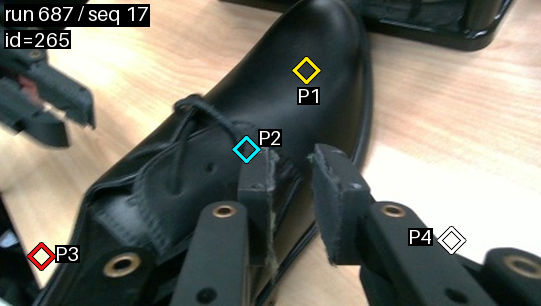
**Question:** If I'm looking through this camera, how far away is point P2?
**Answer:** About 10.5cm from the camera.

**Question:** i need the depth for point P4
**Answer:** I'd say 14.7cm.

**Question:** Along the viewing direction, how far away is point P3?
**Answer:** 26.5cm or so.

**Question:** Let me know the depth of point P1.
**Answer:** Roughly 16.0cm from the viewpoint.

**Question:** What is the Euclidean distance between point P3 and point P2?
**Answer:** Close to 28.4cm.

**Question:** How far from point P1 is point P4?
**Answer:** Straight line: 12.1cm.

